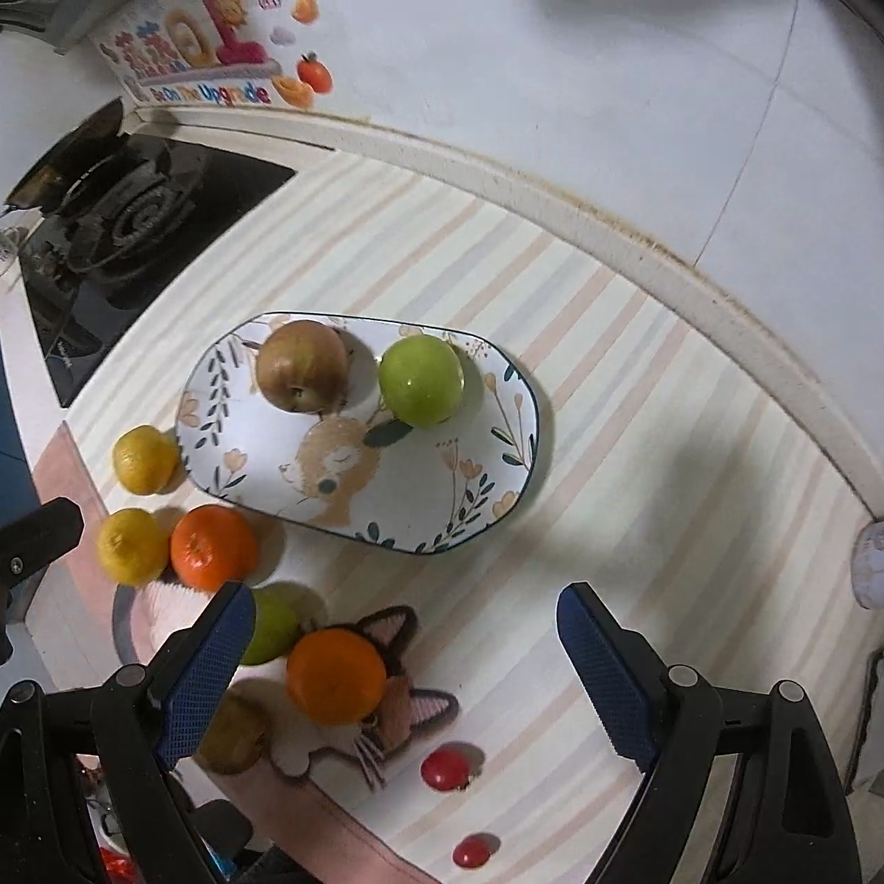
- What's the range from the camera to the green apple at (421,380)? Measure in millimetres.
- 259 millimetres.
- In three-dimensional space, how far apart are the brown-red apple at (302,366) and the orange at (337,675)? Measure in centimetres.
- 19.4 centimetres.
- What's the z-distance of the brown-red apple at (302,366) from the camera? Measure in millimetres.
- 266 millimetres.
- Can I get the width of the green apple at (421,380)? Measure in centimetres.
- 5.3 centimetres.
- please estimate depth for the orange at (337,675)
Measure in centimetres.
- 23.3 centimetres.
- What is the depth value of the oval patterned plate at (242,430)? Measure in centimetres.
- 32.6 centimetres.
